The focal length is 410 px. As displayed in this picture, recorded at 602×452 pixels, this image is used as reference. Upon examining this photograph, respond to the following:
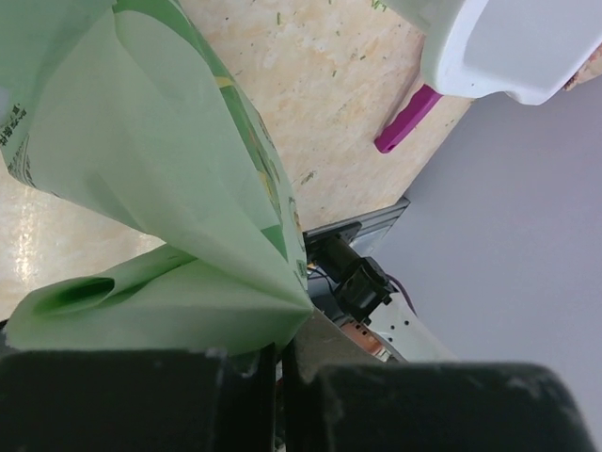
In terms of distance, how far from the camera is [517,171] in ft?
2.629

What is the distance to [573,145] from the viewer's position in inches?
29.20

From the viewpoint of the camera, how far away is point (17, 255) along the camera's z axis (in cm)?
27.6

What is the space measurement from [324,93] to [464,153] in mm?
548

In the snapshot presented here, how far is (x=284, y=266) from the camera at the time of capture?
0.093 m

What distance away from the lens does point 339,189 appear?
1.993 ft

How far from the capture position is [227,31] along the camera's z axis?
269 mm

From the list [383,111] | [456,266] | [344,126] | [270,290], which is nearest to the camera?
[270,290]

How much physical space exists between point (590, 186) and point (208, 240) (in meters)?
0.840

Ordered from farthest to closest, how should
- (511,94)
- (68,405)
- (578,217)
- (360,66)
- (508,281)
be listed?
(508,281) > (578,217) > (360,66) > (511,94) > (68,405)

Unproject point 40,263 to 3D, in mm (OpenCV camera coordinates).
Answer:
(-198, 28, 297)

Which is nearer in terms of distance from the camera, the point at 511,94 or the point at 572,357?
the point at 511,94

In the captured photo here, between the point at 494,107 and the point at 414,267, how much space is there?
0.382 meters

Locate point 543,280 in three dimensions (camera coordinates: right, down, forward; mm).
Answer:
(469, 105, 808)

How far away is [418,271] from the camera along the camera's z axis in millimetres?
963

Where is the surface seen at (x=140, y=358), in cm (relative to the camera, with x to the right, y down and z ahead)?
(-1.3, 1.1, 3.2)

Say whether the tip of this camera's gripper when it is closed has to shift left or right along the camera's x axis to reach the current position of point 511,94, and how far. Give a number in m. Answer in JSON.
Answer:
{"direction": "right", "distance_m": 0.158}

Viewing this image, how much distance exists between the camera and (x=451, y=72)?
0.180m

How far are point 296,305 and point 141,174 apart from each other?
0.157 feet

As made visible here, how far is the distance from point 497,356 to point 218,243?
37.32 inches

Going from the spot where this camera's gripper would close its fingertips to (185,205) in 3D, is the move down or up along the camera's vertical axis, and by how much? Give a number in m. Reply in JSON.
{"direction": "up", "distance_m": 0.024}

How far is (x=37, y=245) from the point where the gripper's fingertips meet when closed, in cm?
22.7

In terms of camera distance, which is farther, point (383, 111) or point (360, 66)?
point (383, 111)

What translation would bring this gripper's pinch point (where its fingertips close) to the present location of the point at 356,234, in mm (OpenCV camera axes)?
(121, -1, 692)

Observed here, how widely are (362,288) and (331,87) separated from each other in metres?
0.341

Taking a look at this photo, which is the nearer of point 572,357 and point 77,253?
point 77,253

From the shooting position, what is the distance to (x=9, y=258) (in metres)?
0.273
